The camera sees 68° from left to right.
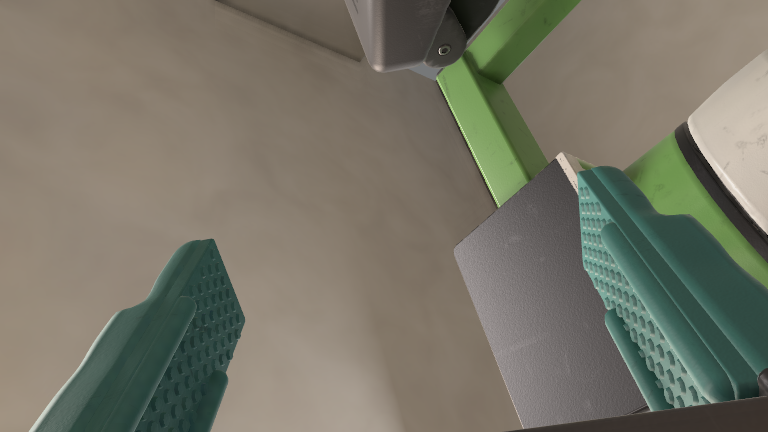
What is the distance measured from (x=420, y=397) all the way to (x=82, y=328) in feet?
4.078

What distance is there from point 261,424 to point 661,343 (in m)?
1.843

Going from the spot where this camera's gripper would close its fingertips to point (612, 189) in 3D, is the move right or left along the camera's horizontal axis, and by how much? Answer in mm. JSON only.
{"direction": "right", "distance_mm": 47}

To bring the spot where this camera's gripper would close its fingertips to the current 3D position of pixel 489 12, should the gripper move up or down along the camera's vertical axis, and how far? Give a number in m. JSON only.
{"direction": "up", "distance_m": 0.142}

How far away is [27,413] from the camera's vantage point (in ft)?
4.675

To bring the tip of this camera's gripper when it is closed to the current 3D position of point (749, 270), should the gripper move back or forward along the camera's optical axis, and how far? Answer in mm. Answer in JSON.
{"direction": "forward", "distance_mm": 106}

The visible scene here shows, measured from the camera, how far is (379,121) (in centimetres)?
344.0

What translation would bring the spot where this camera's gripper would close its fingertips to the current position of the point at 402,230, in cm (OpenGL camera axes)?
(8.9, -6.4, -272.9)

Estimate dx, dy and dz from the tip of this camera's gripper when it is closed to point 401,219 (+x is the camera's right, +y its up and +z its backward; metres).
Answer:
(0.086, -0.009, -2.784)

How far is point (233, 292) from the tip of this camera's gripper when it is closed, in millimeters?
48

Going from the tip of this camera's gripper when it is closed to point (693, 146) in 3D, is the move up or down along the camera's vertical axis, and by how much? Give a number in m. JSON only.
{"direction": "up", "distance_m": 0.044}

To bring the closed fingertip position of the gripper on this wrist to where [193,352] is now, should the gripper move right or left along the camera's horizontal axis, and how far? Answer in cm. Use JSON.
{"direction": "left", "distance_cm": 4.7}

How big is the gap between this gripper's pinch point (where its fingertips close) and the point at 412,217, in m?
2.861

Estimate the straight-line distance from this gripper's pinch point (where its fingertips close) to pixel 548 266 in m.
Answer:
0.190

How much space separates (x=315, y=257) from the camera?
2.385 meters

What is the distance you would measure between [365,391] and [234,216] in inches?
33.11

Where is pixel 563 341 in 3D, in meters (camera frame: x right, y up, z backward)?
(0.095, -0.067, -0.304)

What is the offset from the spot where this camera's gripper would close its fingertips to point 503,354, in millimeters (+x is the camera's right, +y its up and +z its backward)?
(65, -71, -180)

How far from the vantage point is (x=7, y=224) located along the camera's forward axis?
169.0 centimetres

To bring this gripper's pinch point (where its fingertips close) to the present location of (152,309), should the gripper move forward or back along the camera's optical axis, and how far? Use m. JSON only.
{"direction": "back", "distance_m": 0.030}
